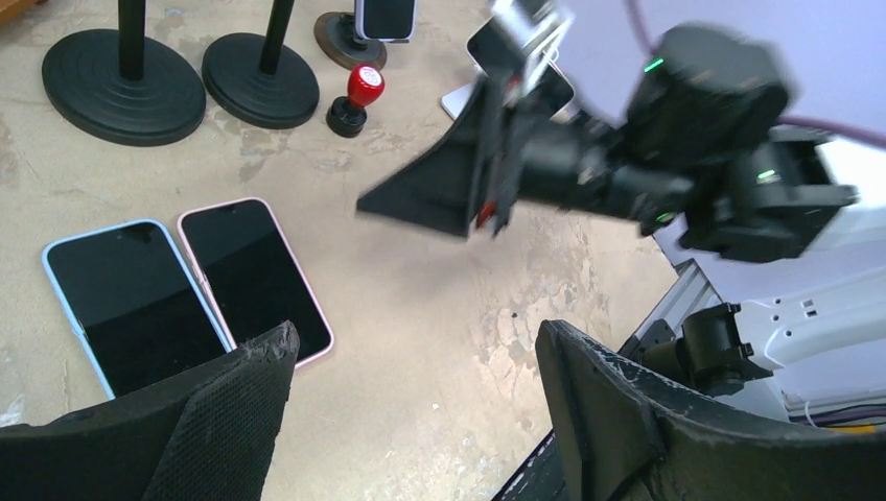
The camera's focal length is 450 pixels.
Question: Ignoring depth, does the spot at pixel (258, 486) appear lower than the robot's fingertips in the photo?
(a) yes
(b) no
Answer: (a) yes

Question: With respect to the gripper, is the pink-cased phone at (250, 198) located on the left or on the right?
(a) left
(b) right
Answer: (a) left

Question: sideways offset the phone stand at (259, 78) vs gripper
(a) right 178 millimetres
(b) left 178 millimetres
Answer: (b) left 178 millimetres

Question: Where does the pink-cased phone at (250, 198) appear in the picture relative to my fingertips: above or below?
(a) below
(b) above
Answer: (b) above

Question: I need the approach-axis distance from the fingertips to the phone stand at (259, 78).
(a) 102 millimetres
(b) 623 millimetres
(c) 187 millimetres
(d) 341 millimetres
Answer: (d) 341 millimetres

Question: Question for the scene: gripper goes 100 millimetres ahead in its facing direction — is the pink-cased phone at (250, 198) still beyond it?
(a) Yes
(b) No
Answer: (a) Yes

